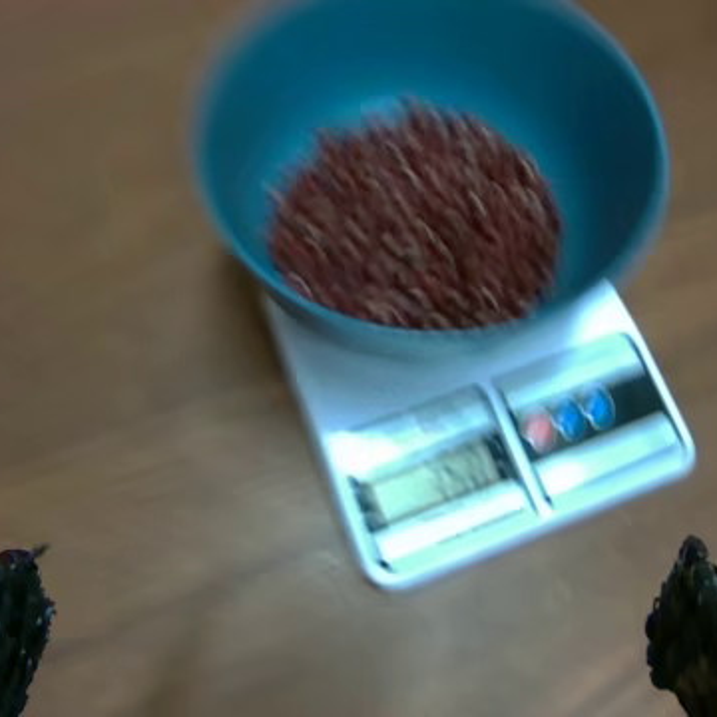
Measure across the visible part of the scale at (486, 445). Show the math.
Real size ≈ 15.3 cm
Opposite edges: (317, 451), (637, 328)
Size in the image = sqrt((637 - 317)^2 + (451 - 328)^2) = 343 px
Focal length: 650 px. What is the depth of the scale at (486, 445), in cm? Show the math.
Depth = focal length * real size / size in the image = 650 * 15.3 / 343 = 29.0 cm
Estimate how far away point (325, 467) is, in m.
0.266
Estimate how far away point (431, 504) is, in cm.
26.2
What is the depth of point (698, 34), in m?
0.393
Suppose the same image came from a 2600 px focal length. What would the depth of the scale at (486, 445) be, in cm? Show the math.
Depth = focal length * real size / size in the image = 2600 * 15.3 / 343 = 116.0 cm
